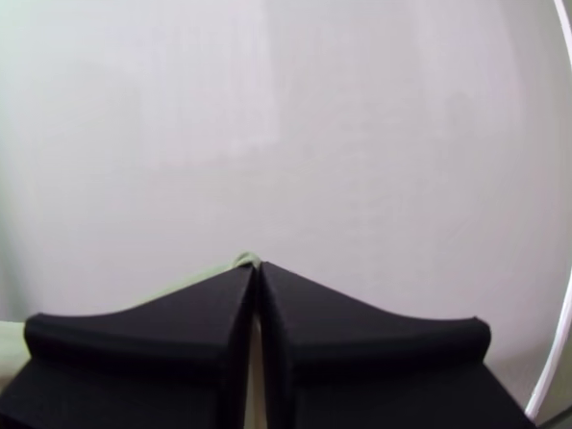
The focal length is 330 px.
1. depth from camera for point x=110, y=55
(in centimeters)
50.2
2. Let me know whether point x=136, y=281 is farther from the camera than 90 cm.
no
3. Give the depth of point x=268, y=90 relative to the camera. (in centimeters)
49.9
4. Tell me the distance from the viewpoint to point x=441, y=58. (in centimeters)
46.5
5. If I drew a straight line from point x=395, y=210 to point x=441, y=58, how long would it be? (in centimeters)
27.0
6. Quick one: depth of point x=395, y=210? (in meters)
0.523
